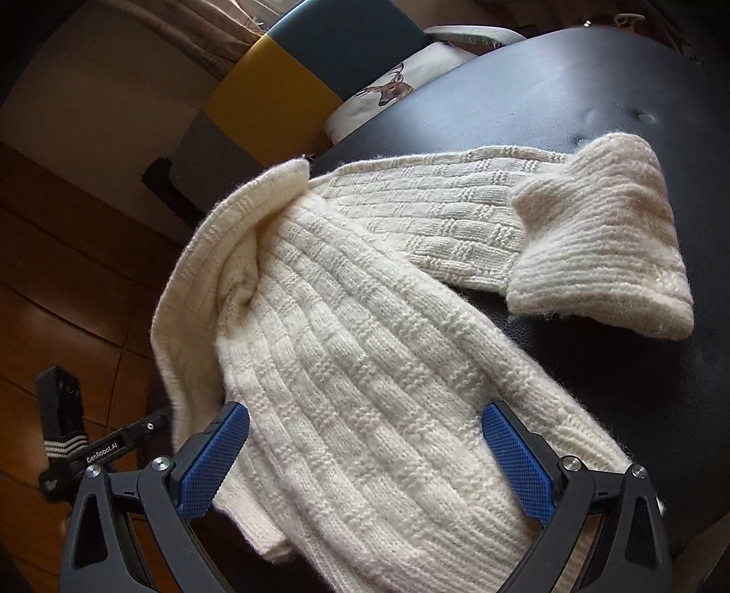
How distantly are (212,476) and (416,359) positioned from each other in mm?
99

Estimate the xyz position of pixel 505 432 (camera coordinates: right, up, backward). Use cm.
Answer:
(5.2, -4.3, -8.8)

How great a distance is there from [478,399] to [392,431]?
0.041 meters

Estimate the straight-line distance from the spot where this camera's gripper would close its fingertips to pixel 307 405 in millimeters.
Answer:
38

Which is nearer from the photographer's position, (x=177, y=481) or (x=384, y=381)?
(x=177, y=481)

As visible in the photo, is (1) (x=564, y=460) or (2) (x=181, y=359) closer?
(1) (x=564, y=460)

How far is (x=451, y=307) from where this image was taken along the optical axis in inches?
4.83

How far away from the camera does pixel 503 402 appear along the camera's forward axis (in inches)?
3.98

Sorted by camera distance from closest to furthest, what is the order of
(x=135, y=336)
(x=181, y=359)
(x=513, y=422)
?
1. (x=513, y=422)
2. (x=181, y=359)
3. (x=135, y=336)

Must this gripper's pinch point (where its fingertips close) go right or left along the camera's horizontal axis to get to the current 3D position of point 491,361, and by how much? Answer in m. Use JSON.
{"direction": "right", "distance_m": 0.052}

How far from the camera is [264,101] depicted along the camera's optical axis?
69.3 cm

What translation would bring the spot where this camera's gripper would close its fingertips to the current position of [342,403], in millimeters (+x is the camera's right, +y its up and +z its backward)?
(-13, -7, -7)

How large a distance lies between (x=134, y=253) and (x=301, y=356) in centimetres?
158.9

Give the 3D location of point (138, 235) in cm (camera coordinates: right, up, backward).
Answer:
(-128.9, 46.6, -115.4)

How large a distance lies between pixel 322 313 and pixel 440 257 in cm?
8.1

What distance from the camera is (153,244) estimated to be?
123.9 cm

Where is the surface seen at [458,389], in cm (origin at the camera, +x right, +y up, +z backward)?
(4.1, -3.2, -11.6)

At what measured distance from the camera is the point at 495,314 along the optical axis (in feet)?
0.467

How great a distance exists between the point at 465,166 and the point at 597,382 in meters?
0.173

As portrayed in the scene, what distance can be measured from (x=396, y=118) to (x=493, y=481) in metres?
0.410

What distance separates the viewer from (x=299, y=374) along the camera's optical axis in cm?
15.5

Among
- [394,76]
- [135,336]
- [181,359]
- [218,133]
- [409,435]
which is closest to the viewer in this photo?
[409,435]

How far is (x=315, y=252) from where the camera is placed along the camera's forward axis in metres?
0.184

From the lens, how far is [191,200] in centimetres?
99.4

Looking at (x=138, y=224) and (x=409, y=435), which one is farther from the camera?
(x=138, y=224)

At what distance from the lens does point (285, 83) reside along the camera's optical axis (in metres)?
0.654

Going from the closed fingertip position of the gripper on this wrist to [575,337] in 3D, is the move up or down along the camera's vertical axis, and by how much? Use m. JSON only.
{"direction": "up", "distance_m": 0.027}
